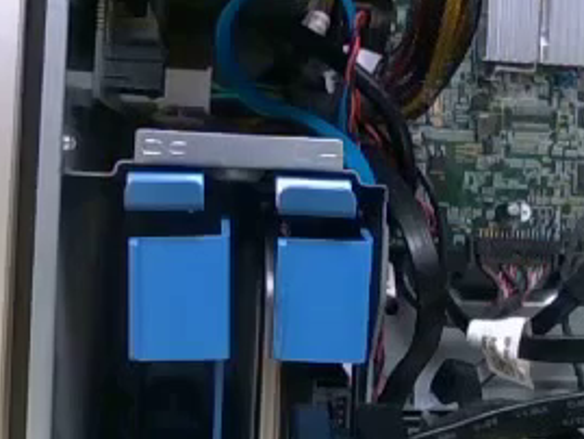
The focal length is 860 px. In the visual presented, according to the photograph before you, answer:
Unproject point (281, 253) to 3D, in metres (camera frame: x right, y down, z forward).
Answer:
(-0.002, 0.007, 0.180)

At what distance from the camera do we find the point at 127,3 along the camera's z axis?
20.2 centimetres

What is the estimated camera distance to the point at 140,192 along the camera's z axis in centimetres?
17.3

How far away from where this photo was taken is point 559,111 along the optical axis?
0.326 meters

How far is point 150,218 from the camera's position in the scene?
0.179 meters

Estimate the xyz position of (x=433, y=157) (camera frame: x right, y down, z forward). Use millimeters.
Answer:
(52, -23, 320)

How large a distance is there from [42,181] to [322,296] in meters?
0.062

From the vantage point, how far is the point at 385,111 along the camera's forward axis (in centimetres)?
24.1

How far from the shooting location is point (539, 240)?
0.324m

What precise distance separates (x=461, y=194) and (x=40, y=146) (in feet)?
0.640

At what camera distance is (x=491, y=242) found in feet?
1.056

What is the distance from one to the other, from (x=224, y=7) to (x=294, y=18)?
0.079 feet

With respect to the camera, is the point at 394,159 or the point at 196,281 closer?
the point at 196,281

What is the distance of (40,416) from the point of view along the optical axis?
0.167 meters

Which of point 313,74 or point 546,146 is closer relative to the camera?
point 313,74

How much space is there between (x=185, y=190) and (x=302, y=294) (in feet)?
0.109

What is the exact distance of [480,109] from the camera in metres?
0.322

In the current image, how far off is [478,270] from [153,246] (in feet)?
0.574

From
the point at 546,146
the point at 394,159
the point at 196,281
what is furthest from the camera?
the point at 546,146

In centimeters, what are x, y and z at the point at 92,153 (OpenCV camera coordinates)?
(-4.6, -1.5, 19.6)

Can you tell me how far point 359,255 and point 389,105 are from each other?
0.070 metres

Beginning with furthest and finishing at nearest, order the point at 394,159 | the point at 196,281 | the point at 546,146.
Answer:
the point at 546,146
the point at 394,159
the point at 196,281
